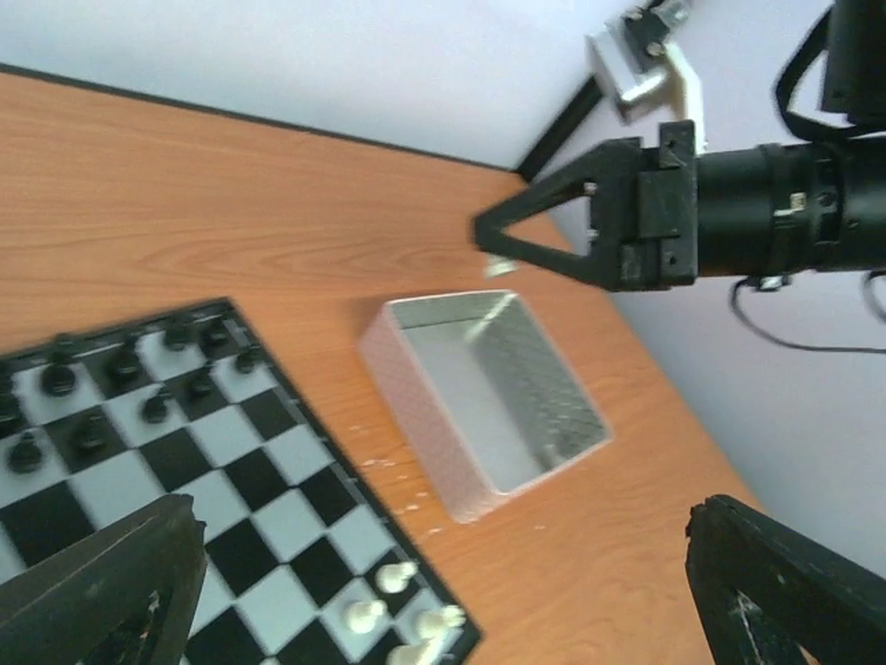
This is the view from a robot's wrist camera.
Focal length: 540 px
Query: I want to touch the cream-white pawn at (435, 622). How should I move, in my own frame? Measure in millimetres.
Result: left: 5 mm, down: 207 mm, forward: 139 mm
Query: How much approach distance remains between the fingertips and the white pawn at (362, 615)? Measure in millimetres.
Result: 126 mm
Query: The white pawn at (362, 615): left or right of the hand?
Result: left
Query: In camera terms, does the TCP go up or down to point at the white pawn at (362, 615)?
Result: down
